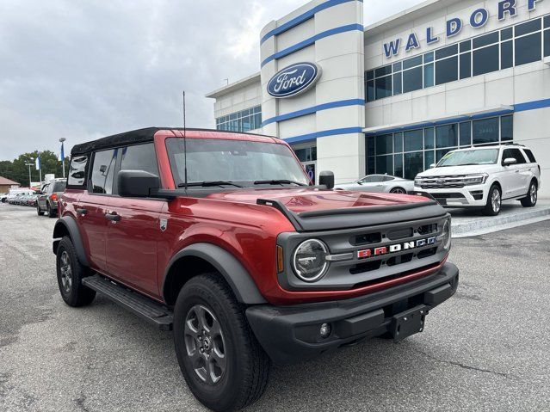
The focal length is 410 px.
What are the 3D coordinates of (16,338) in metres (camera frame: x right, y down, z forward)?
(-2.43, 1.25, 3.89)

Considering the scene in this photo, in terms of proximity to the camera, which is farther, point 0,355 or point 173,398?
point 0,355

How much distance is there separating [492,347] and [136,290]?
307 cm

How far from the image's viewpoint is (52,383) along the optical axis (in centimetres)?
299

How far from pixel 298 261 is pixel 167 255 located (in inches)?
46.3

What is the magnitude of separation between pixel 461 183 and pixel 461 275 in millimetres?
5530

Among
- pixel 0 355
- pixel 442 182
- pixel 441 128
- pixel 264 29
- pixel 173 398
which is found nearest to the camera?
pixel 173 398

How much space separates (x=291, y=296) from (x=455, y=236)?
790 centimetres

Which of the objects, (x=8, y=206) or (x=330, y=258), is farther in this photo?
(x=8, y=206)

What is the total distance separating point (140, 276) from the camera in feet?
11.1

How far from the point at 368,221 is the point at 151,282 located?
1.78 meters

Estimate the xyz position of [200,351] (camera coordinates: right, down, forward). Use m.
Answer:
(-0.49, 0.94, 2.68)

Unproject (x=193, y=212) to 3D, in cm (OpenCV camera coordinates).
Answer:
(-56, 4, 282)

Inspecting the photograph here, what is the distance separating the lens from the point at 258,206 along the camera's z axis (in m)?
2.46

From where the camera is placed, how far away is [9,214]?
24.4 m

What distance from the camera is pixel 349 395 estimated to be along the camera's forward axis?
9.00 ft

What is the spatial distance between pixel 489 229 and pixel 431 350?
7.65 metres

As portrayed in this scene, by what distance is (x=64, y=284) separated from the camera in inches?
194

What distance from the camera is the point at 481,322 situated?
13.4 feet

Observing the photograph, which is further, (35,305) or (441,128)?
(441,128)

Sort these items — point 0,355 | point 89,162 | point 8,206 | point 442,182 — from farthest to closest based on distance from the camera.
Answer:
1. point 8,206
2. point 442,182
3. point 89,162
4. point 0,355

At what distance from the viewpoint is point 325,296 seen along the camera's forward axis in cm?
226

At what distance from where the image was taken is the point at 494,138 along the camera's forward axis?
2006 centimetres
